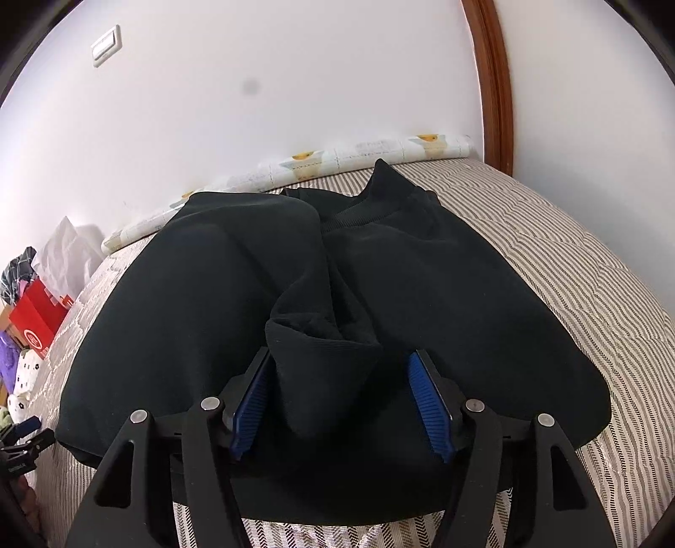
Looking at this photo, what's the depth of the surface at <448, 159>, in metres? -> 0.446 metres.
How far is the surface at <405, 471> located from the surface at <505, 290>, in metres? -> 0.115 metres.
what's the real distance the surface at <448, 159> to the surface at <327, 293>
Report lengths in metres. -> 0.459 metres.
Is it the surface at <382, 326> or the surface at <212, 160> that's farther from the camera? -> The surface at <212, 160>.
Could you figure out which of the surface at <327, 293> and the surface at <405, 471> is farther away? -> The surface at <327, 293>.
